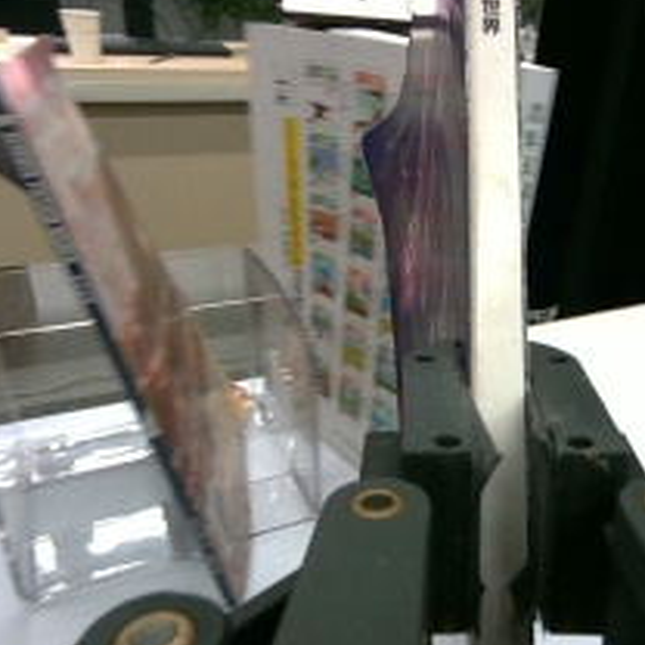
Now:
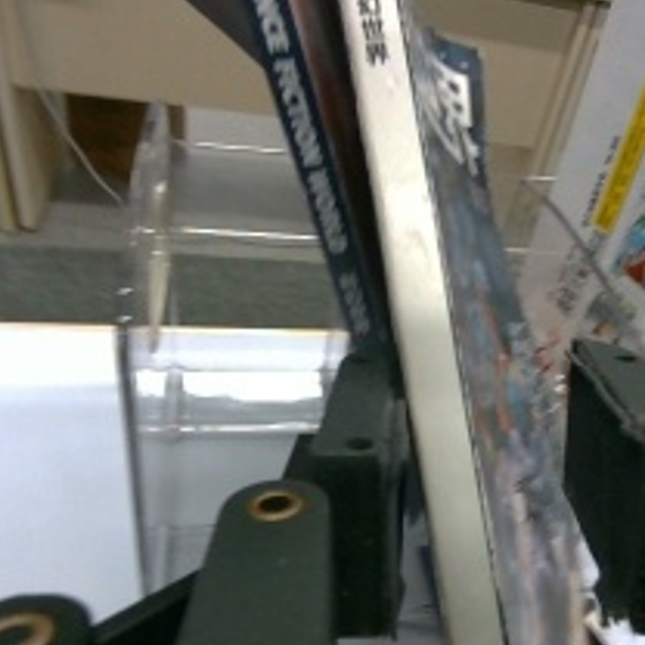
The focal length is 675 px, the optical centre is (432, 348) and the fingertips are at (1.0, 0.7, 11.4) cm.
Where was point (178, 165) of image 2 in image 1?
out of view
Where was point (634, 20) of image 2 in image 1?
[267, 138]
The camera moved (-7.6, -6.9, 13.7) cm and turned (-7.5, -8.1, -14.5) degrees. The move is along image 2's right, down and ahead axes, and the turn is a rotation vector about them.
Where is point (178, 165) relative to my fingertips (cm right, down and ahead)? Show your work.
Same point in image 1: out of view, so can't triangulate
Estimated depth ≈ 26.7 cm
Right of the camera = (x − centre x) × depth / focal length = (178 − 432) × 26.7 / 675 = -10.0 cm
Down from the camera = (y − centre y) × depth / focal length = (165 − 348) × 26.7 / 675 = -7.2 cm
From the fingertips = (right, down, depth) − fingertips = (-10.0, -7.2, 26.7) − (1.0, 0.7, 11.4) = (-11.0, -7.9, 15.3) cm
Between the fingers? no
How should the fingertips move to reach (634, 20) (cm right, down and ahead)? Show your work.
Same point in image 1: (267, 138)
Lens distortion: small
Corrected for the turn = (267, 138) rotated by (7.5, 8.1, 14.5) degrees = (429, 18)
Disparity in x = 429 − 634 = -205 px
Pixels from centre = 429 − 432 = -3 px
Depth = (focal length × move right − pixels from centre × move ahead) / disparity = (675 × (-7.6) − (-3) × 13.7) / (-205) = (-5130 − (-41.1)) / (-205) = -5088.9 / (-205) = 24.8 cm
Right of the camera ≈ 7.5 cm
Down from the camera ≈ -12.2 cm
From the fingertips = (right, down, depth) − fingertips = (7.5, -12.2, 24.8) − (1.0, 0.7, 11.4) = (6.5, -12.9, 13.4) cm
Between the fingers? no
